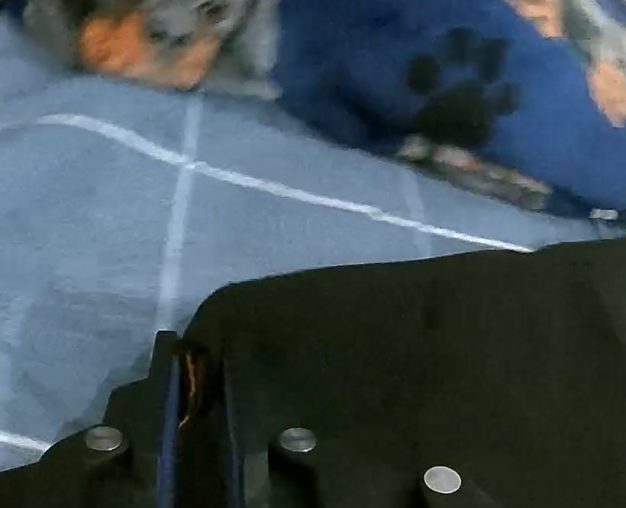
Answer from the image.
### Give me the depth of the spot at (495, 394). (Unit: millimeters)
183 millimetres

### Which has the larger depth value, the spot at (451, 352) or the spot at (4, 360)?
the spot at (451, 352)

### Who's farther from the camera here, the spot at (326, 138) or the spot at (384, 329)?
the spot at (326, 138)

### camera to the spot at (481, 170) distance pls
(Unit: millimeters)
282 millimetres

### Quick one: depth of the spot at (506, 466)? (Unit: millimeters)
169 millimetres

